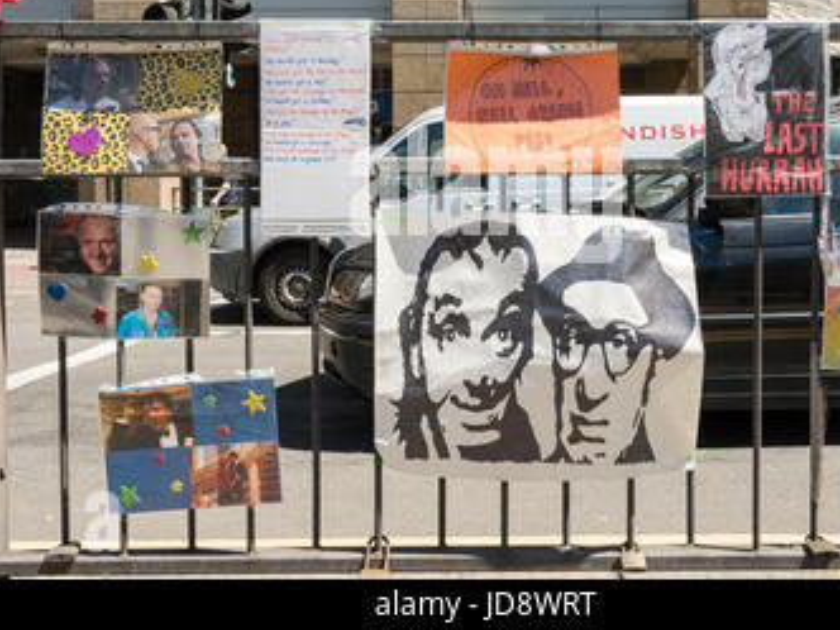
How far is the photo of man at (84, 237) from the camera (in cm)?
341.6
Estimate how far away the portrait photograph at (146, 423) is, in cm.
341.6
